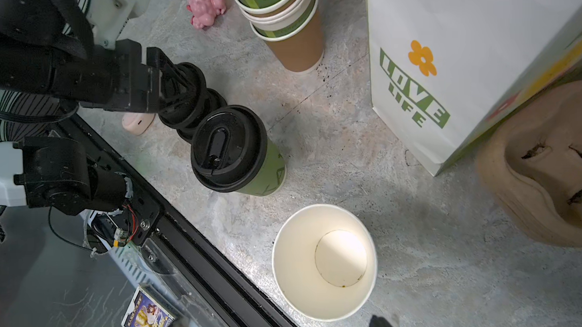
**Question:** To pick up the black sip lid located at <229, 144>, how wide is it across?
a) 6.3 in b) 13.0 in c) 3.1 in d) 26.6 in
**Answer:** c

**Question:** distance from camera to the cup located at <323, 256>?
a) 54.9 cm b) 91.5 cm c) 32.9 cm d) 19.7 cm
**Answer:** c

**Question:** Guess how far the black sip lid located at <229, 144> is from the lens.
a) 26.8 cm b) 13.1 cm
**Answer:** a

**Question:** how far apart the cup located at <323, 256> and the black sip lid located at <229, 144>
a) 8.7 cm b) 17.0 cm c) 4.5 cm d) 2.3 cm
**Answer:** b

